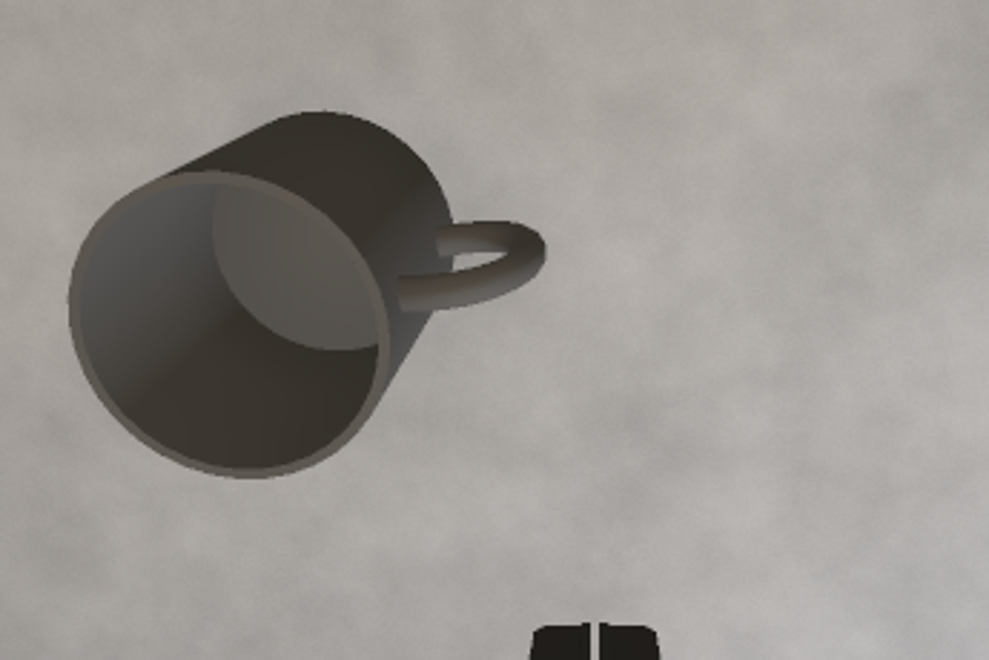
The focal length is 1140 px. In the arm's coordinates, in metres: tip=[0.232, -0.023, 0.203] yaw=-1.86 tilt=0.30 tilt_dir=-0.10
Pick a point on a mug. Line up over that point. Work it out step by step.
Mug: at (270, 297)
Where the gripper would land: (645, 146)
Gap right in the image: about -0.127 m
Gap up in the image: about -0.052 m
Image right, in the arm's axes = (cos(yaw), sin(yaw)) = (cos(-1.86), sin(-1.86)) = (-0.285, -0.958)
Image up, in the arm's axes = (-sin(yaw), cos(yaw)) = (0.958, -0.285)
Move = gap right * image right + gap up * image up = -0.127 * (-0.285, -0.958) + (-0.052) * (0.958, -0.285) = (-0.014, 0.136) m
Target = tip + move = (0.232, -0.023) + (-0.014, 0.136) = (0.218, 0.113) m
Length of the move = sqrt((-0.014)^2 + 0.136^2) = 0.137 m
Already lined up (within 0.02 m)? 0.137 >= 0.02, so no
